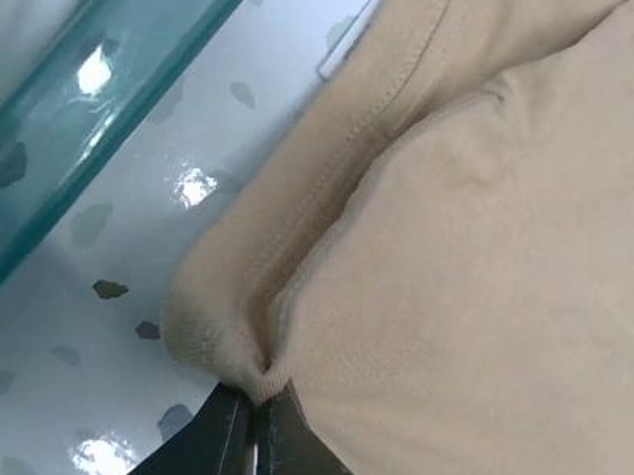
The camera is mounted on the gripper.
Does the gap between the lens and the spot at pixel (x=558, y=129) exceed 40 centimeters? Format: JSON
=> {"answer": false}
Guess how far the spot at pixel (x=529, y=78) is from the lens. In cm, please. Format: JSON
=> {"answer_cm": 20}
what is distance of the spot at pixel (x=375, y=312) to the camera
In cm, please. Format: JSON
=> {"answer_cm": 19}
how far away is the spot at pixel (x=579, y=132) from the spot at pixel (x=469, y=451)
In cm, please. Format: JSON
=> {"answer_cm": 11}
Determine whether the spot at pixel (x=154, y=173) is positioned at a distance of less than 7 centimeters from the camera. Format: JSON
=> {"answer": false}
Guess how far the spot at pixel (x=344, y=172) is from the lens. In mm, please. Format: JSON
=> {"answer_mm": 182}
